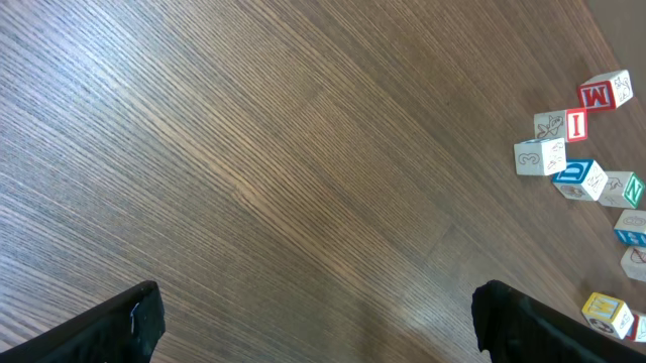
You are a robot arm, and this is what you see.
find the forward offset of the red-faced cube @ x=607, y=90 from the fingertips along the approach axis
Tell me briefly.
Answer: Approx. 26.0 centimeters.
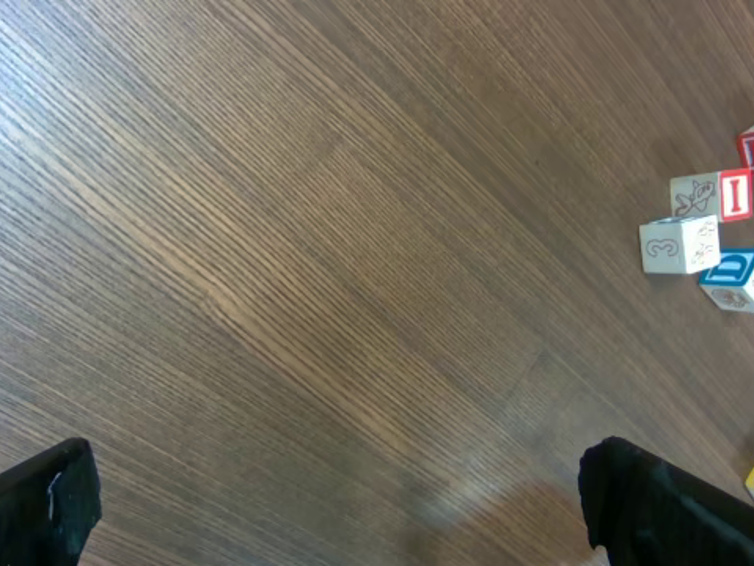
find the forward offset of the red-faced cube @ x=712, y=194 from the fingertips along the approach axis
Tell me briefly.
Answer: Approx. 22.4 centimeters.
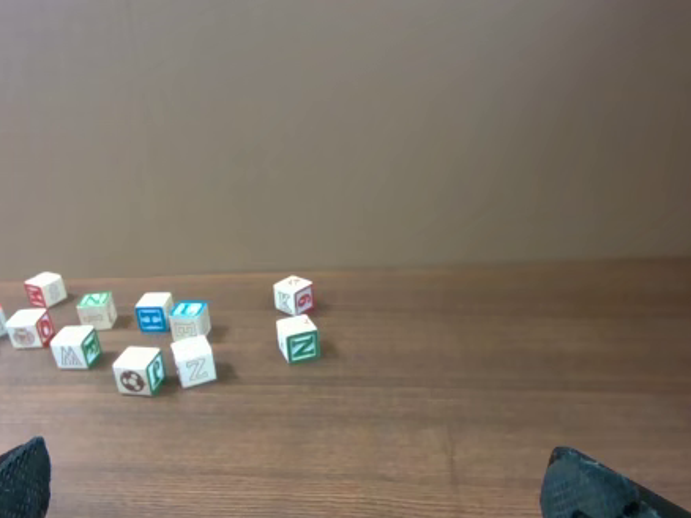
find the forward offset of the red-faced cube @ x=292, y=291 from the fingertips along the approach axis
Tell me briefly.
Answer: Approx. 40.0 centimeters.
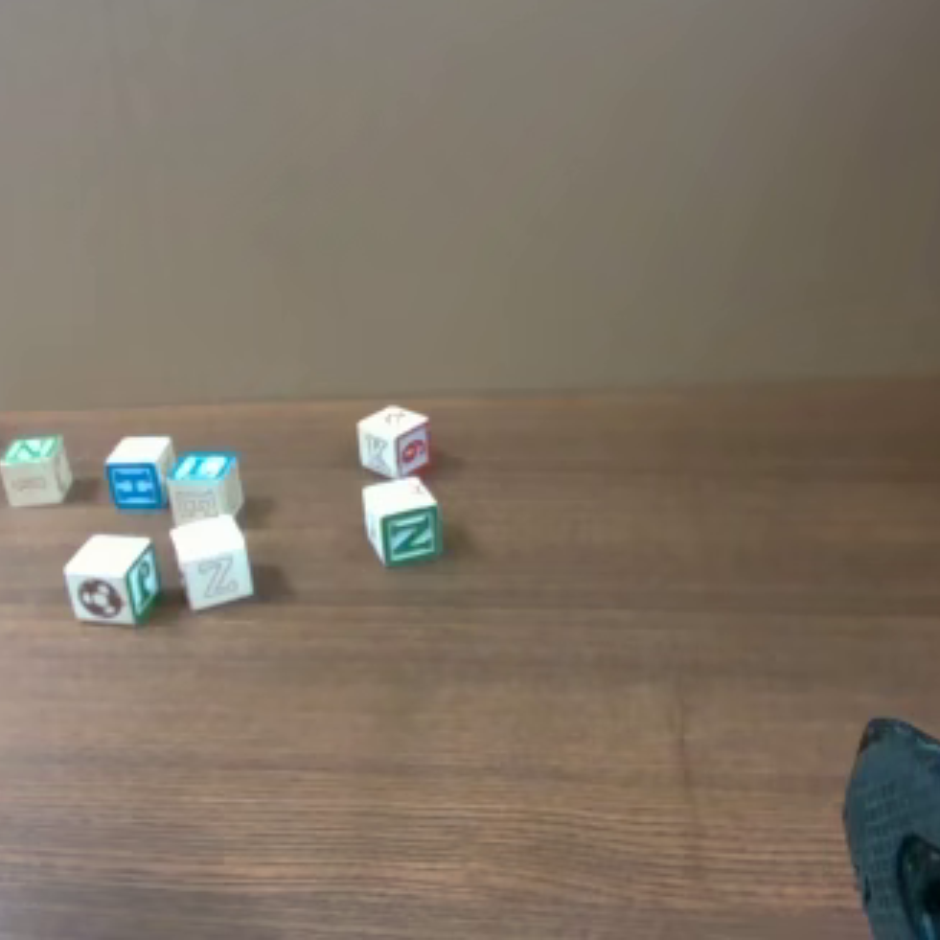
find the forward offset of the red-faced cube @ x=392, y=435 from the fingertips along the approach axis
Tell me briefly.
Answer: Approx. 40.0 centimeters.
